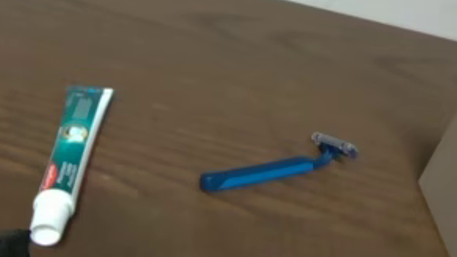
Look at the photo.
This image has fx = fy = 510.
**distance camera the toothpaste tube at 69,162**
29.5 cm

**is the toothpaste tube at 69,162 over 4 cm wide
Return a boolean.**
false

